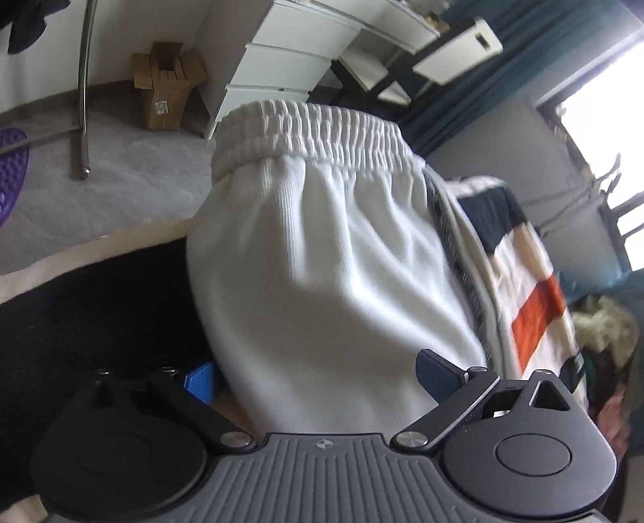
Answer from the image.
Prompt: how far away is the spot at pixel (243, 88) from the camera in this shot
Measure in millimeters.
Response: roughly 859 mm

Prompt: how far away is the spot at pixel (407, 65) from the camera in this shot
Measure in millimeters.
Response: roughly 867 mm

Prompt: how far away is the spot at pixel (172, 54) from the camera in this shot
Measure in millimeters.
Response: roughly 840 mm

Prompt: how far away is the spot at pixel (451, 290) from the camera in this shot
Measure in millimeters.
Response: roughly 259 mm

Prompt: how far away is the spot at pixel (262, 119) from the camera in this shot
Measure in millimeters.
Response: roughly 161 mm

Prompt: how far away is the spot at pixel (564, 397) from the camera in this shot
Measure in millimeters.
Response: roughly 68 mm

Prompt: how far is it the spot at pixel (172, 54) to the spot at pixel (564, 397)
Measure in millimeters.
Response: roughly 1415 mm

Prompt: What's the spatial distance between the spot at pixel (407, 65) and the spot at pixel (243, 88) in millimeters?
Response: roughly 596 mm

